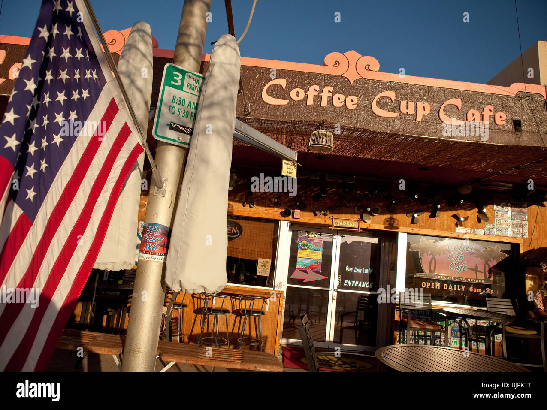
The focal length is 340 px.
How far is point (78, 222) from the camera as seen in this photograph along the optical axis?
5.27ft

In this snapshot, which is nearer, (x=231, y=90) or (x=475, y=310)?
(x=231, y=90)

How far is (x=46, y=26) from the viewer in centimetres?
148

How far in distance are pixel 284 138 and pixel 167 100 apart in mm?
2822

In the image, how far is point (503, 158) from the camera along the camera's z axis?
4818 mm

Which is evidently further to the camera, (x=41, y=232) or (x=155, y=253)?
(x=155, y=253)

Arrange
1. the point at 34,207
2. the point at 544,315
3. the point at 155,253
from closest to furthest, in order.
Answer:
the point at 34,207
the point at 155,253
the point at 544,315

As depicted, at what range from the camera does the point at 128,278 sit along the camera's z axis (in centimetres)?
654

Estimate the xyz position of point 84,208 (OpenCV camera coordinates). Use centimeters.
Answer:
(-92, 2, 163)

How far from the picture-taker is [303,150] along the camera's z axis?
5453mm

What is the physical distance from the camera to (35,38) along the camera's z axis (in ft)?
4.74

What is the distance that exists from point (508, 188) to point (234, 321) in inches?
242

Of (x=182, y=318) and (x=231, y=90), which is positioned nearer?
(x=231, y=90)

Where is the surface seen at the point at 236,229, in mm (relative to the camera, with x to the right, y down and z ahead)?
(-797, 517, 7196)

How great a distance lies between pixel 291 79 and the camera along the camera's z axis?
5328mm

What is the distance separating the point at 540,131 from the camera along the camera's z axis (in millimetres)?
5329

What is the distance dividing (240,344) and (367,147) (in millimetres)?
3967

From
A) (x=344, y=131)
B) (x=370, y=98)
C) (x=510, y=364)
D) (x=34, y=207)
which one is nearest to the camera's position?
(x=34, y=207)

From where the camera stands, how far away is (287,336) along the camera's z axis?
23.0ft

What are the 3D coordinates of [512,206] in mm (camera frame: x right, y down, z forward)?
(5197, 32, 7313)

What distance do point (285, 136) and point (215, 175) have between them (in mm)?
3015

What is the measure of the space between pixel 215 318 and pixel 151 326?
14.0 feet

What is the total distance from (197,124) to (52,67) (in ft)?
2.62
